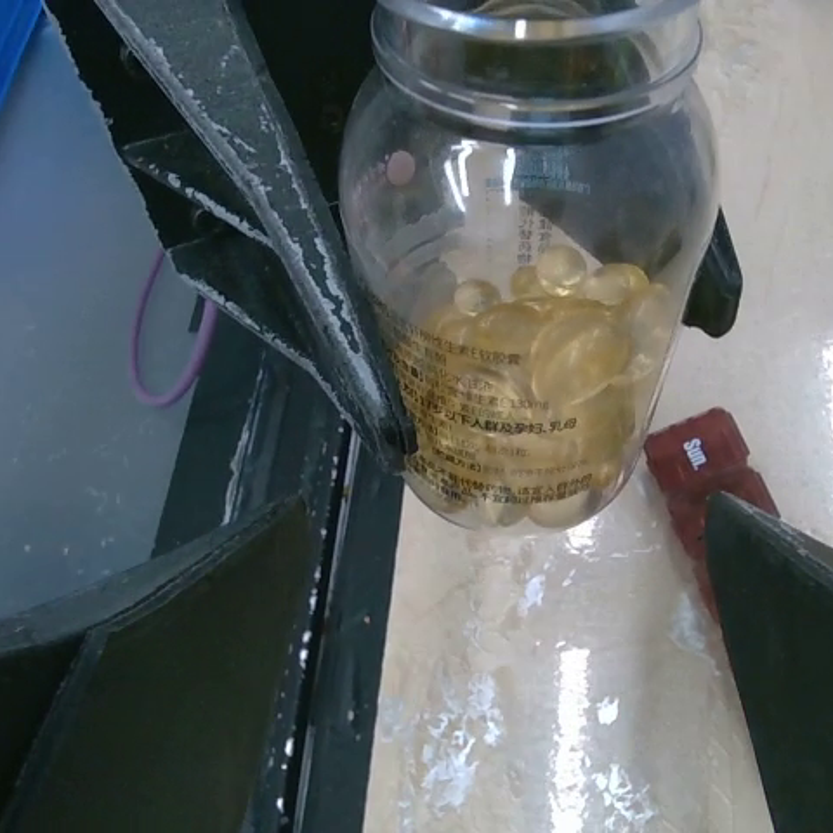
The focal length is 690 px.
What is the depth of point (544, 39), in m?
0.067
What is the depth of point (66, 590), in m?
0.391
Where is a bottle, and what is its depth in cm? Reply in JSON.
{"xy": [528, 155], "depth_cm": 7.4}
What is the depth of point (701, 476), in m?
0.279
